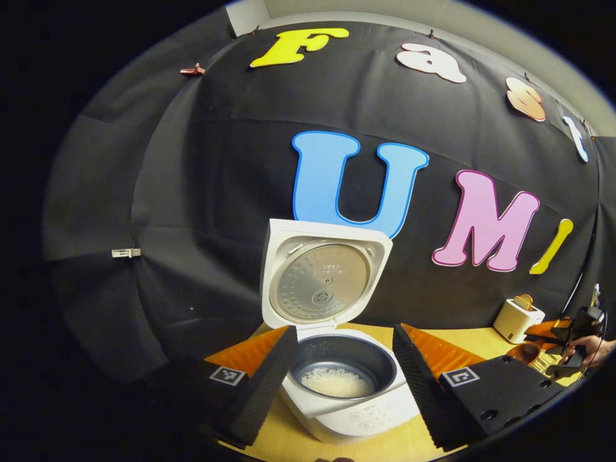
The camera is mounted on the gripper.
depth reading for the rice cooker at <348, 385> ... 326 millimetres.
the point at <236, 131> observed depth ... 484 millimetres.
Distance (the point at <493, 205>, the point at <475, 135>) ... 231 millimetres.
distance the rice cooker at <348, 385> to the point at <236, 131> ... 763 millimetres.
dist the point at <439, 124> to the point at <329, 239> ... 436 millimetres.
the point at <493, 205> vs the point at <329, 239> nearer ... The point at <329, 239>.
